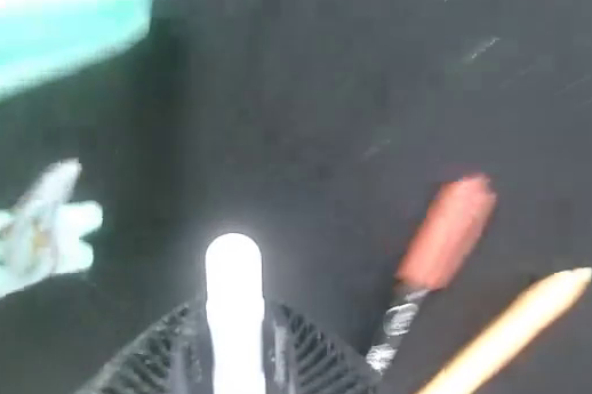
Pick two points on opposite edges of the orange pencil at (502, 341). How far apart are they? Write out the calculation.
Real size ≈ 1.8 cm
Edge pixels: (488, 325), (516, 355)
Size in the image = √((516 − 488)² + (355 − 325)²) = 41 px
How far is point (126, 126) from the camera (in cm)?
18.5
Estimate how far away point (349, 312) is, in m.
0.202
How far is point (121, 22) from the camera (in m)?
0.178
